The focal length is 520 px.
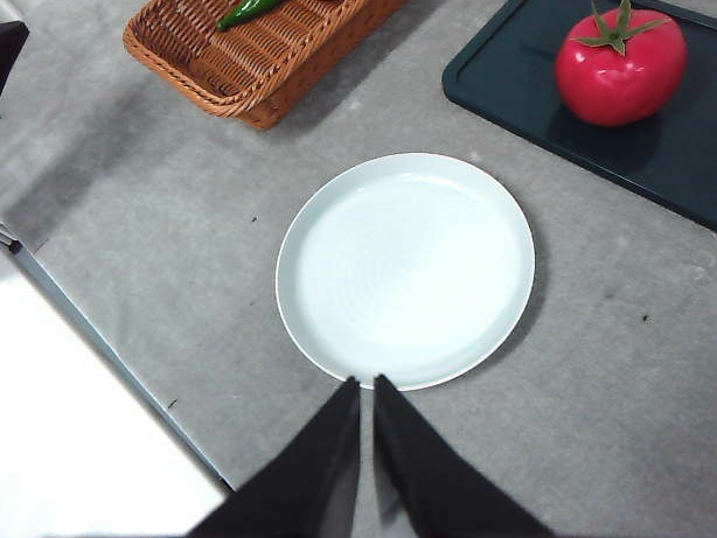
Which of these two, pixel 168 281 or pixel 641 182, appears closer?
pixel 641 182

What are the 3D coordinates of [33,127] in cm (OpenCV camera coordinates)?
(-35.3, -15.4, 57.8)

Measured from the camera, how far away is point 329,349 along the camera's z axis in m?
0.372

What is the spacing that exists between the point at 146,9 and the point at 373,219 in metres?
0.312

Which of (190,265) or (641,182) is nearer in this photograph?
(641,182)

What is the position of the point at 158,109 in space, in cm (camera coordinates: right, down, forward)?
(-20.3, -16.3, 53.9)

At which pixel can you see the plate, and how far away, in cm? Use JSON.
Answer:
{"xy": [404, 270], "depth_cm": 38.7}

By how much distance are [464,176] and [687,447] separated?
0.738ft

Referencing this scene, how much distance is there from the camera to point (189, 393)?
393 mm

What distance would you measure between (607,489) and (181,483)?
0.893 feet

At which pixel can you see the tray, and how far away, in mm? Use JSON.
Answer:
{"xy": [670, 152], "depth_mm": 373}

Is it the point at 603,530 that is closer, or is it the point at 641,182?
the point at 603,530

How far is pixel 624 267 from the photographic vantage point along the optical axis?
351mm

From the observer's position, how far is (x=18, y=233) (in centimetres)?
51.3

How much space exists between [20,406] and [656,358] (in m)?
0.468

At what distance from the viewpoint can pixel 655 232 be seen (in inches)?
13.99

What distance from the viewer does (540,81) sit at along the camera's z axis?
0.428m

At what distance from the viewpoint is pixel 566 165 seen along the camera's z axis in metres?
0.394

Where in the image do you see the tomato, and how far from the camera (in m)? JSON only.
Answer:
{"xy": [620, 68], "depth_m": 0.342}

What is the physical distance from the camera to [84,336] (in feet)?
1.448
